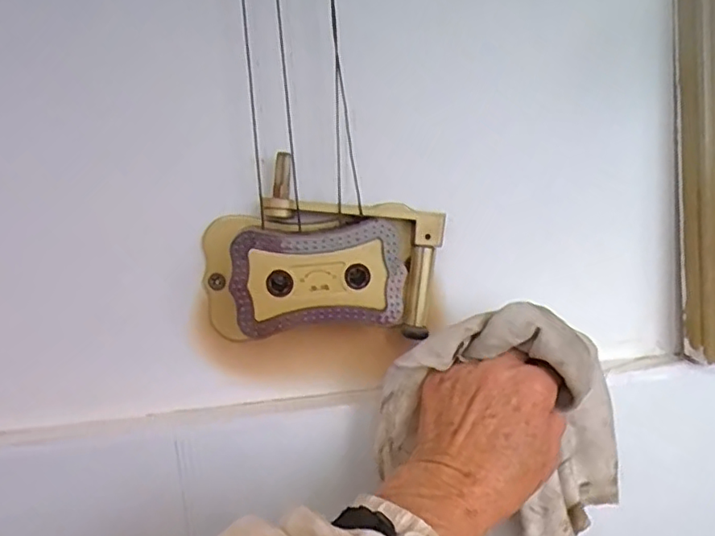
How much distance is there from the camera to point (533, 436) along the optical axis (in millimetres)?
308

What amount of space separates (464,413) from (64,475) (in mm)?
251

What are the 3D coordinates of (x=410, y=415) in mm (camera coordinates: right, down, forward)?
(31, 86, 354)

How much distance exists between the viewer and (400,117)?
1.241 feet

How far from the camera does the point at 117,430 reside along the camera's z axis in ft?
1.244

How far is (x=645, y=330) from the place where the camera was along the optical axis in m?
0.415

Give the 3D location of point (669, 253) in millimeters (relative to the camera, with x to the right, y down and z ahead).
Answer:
(208, -9, 407)

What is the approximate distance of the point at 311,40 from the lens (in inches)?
13.53

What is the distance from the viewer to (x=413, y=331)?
0.375 m

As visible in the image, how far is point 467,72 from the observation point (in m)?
0.389

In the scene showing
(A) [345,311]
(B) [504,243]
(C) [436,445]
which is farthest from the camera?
(B) [504,243]

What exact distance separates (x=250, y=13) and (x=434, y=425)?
0.244 metres

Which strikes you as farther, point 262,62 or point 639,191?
point 639,191

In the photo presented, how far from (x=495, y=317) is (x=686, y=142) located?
17.7 cm

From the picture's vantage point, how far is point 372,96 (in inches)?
14.30

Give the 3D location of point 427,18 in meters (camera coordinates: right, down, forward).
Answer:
(0.043, -0.153, 0.373)

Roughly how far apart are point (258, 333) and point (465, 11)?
237 millimetres

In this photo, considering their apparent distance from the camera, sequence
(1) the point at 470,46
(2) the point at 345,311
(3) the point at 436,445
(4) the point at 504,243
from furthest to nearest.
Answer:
(4) the point at 504,243 → (1) the point at 470,46 → (2) the point at 345,311 → (3) the point at 436,445

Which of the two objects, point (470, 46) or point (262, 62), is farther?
point (470, 46)

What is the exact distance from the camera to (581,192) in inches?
16.46

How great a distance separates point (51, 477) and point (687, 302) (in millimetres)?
420

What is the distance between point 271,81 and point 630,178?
245 mm

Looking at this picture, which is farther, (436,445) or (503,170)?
(503,170)
